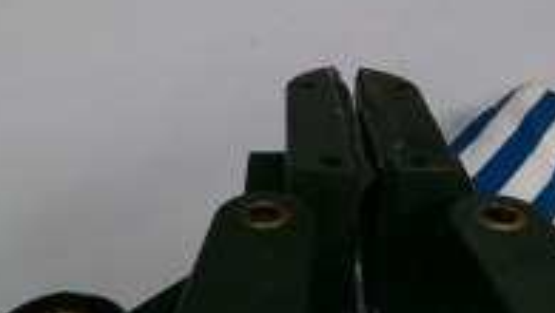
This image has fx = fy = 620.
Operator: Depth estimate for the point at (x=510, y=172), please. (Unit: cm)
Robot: ~20.2 centimetres
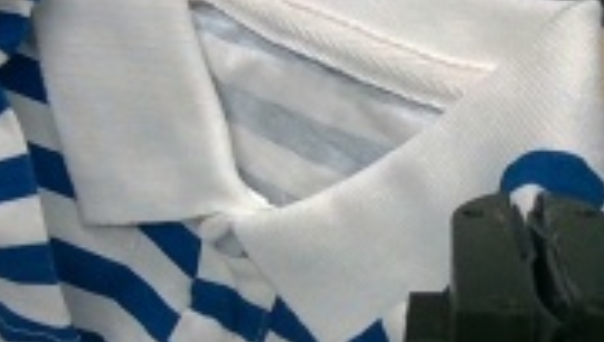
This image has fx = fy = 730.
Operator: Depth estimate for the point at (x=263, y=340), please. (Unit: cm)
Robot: ~16.2 centimetres
